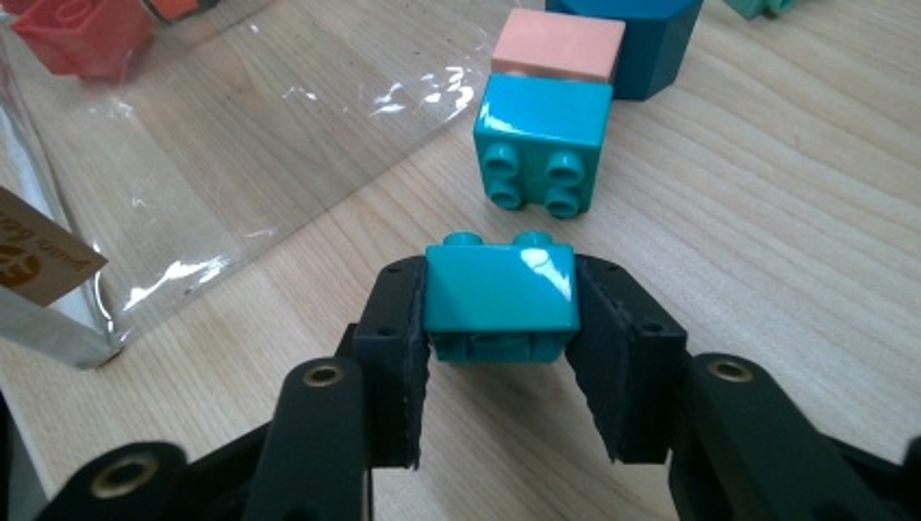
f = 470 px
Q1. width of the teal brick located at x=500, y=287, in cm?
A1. roughly 2.7cm

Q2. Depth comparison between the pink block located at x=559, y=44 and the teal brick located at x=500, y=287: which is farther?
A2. the pink block

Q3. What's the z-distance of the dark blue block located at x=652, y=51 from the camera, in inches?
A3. roughly 5.2in

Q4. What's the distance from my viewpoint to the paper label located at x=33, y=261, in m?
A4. roughly 0.115m

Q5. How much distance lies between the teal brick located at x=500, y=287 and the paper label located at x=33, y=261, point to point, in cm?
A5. roughly 11.5cm

